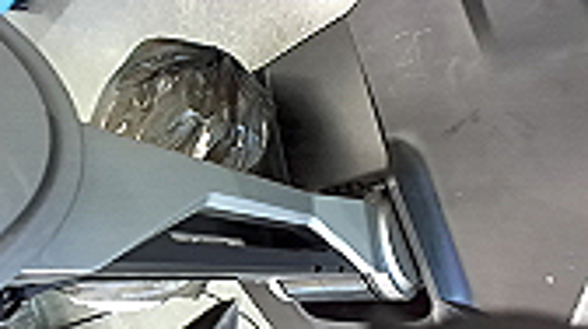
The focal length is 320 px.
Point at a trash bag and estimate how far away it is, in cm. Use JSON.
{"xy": [183, 103], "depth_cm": 39.2}
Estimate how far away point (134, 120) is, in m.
0.40
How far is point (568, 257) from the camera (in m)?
0.30
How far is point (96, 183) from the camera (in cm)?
14.2
